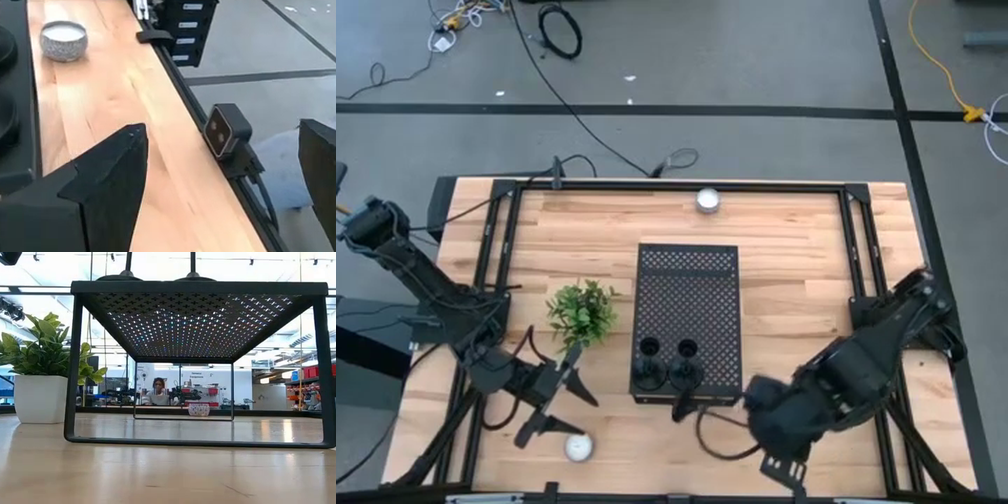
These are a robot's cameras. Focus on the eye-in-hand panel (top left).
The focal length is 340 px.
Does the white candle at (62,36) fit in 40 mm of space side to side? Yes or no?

No.

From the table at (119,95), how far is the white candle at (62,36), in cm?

About 12 cm.

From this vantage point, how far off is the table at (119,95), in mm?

About 434 mm.

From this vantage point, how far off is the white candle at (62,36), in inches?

About 18 in.

